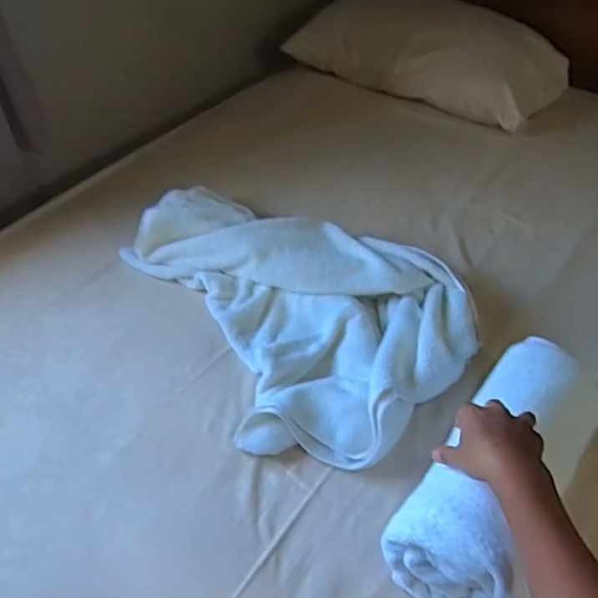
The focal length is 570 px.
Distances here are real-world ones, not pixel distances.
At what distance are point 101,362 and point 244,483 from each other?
0.890ft

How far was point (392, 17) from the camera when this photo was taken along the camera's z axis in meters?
1.407

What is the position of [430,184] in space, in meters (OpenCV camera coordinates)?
(0.250, -0.209, 1.151)

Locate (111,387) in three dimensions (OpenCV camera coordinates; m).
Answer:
(-0.251, 0.121, 0.732)

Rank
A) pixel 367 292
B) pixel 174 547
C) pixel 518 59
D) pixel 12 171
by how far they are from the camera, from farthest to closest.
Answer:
pixel 518 59, pixel 12 171, pixel 367 292, pixel 174 547

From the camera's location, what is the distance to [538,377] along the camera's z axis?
650 mm

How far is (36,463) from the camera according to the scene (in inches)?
25.24

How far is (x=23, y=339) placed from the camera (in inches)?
31.15

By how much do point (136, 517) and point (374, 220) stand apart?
0.700 m

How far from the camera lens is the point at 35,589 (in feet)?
1.742

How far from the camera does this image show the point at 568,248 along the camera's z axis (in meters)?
1.024

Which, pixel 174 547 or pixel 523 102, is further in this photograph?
pixel 523 102

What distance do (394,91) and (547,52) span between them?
1.114 ft

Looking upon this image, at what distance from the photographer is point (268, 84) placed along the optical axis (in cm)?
152.0

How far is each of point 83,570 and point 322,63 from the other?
4.380 feet

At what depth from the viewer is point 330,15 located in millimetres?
1514

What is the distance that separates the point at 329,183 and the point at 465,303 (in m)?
0.449

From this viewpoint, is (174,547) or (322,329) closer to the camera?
(174,547)

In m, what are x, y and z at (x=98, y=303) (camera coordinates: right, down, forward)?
(-0.303, 0.012, 0.846)

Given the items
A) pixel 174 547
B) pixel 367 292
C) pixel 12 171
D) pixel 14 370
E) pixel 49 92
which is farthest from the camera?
pixel 49 92

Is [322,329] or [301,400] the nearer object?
[301,400]

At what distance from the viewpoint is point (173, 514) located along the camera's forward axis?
607 millimetres

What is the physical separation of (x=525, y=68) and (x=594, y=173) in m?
0.302
